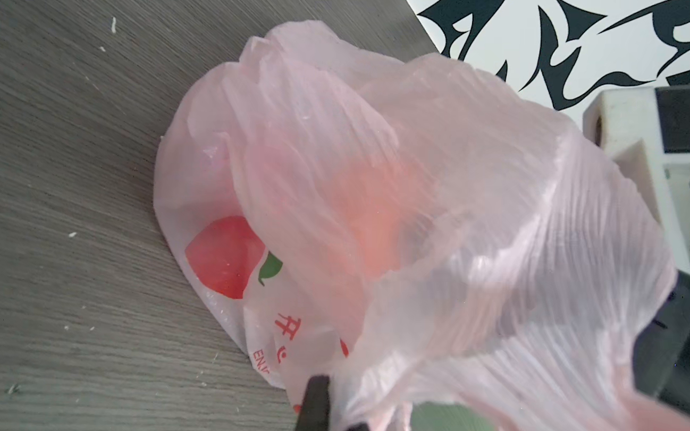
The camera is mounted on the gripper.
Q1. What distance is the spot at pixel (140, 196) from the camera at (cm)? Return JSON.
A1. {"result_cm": 20.3}

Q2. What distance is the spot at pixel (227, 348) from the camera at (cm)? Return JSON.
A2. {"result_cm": 23.4}

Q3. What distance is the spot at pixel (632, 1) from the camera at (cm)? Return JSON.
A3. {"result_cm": 58.8}

